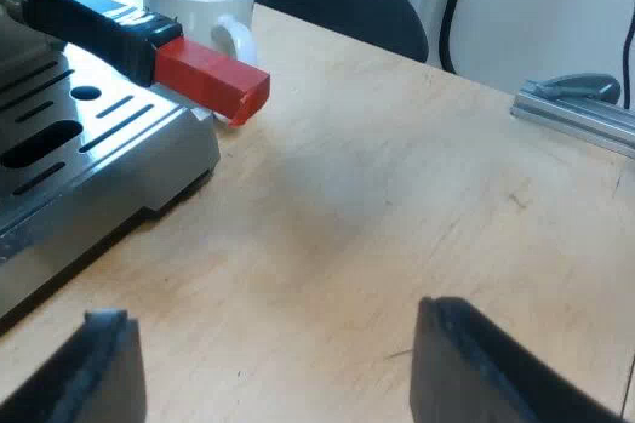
the red block at (213, 80) measured width: 23 millimetres
viewer distance to the red block at (213, 80): 292 millimetres
camera range to the metal rail at (575, 116): 594 millimetres
the white mug at (202, 1) depth: 498 millimetres
the red block at (213, 80) len: 49 millimetres
